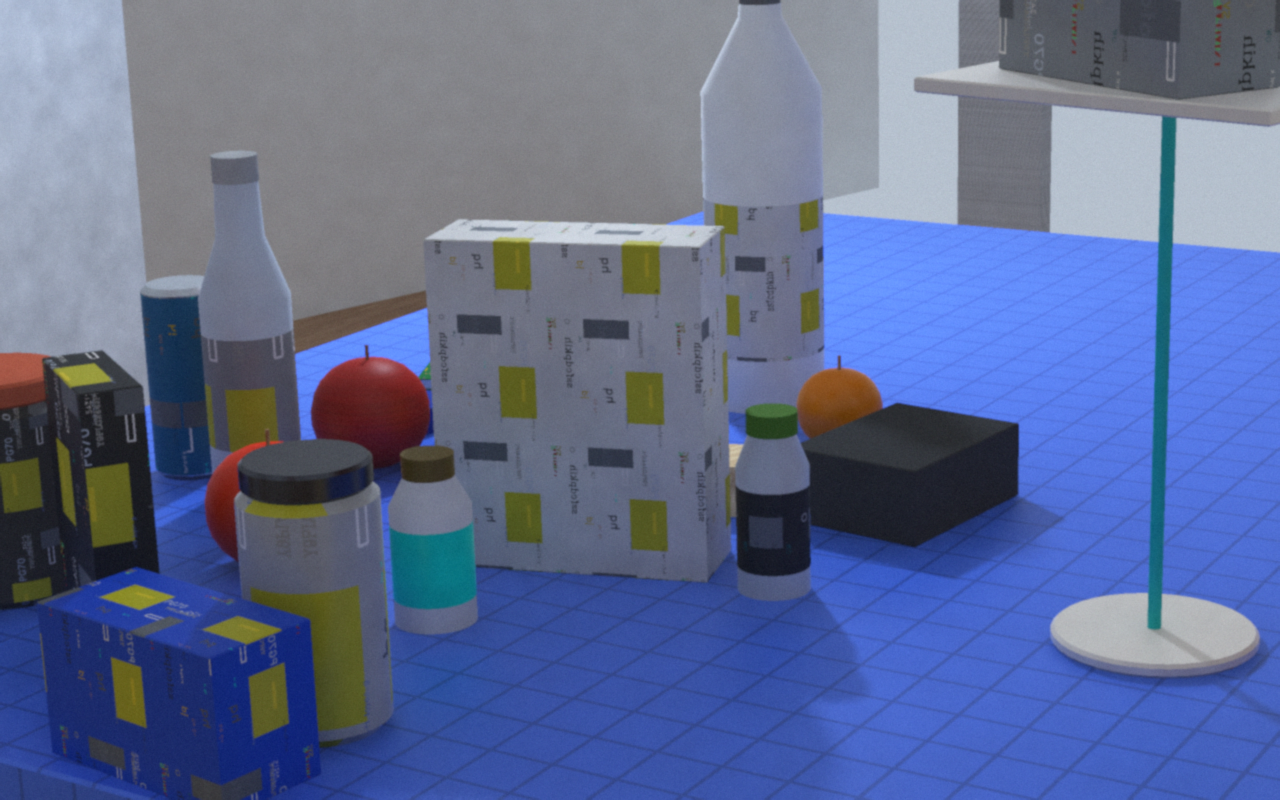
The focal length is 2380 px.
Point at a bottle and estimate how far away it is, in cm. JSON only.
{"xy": [432, 545], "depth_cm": 132.0}
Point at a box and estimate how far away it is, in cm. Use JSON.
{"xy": [910, 472], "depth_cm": 144.0}
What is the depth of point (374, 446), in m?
1.609
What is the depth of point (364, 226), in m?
5.769
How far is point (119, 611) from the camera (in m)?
1.151
